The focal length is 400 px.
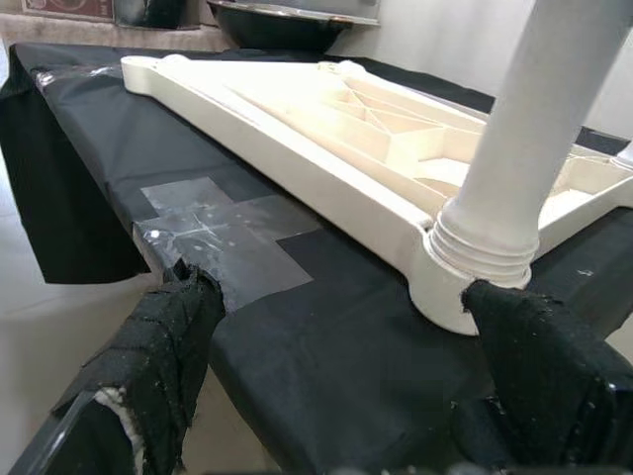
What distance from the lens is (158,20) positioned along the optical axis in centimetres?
94.5

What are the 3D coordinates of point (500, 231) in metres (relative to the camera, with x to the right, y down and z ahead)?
(0.083, -0.004, 0.185)

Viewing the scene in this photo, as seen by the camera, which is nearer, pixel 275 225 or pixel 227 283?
pixel 227 283

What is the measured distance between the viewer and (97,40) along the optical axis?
88.4cm

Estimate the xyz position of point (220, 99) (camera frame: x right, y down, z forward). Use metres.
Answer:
(-0.092, -0.128, 0.367)

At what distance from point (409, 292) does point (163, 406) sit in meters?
0.169

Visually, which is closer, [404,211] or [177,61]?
[404,211]

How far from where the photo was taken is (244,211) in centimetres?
27.3

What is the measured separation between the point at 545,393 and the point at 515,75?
135mm

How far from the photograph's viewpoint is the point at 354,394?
6.37 inches

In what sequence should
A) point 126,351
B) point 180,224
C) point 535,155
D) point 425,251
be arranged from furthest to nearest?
point 180,224 → point 425,251 → point 535,155 → point 126,351

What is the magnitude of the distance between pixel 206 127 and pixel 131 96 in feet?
0.439

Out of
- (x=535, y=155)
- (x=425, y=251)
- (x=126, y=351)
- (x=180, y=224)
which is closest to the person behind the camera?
(x=126, y=351)

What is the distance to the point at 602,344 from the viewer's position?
0.229 ft

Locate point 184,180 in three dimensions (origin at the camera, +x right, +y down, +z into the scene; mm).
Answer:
(-101, -44, 298)

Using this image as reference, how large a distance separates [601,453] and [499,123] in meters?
0.141

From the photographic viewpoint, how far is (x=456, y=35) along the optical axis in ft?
2.784

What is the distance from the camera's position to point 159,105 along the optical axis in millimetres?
432

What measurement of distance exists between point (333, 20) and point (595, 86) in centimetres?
81.4

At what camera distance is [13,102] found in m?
0.615

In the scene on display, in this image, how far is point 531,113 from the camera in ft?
0.529

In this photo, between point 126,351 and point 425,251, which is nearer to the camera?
point 126,351

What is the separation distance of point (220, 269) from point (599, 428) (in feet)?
0.601
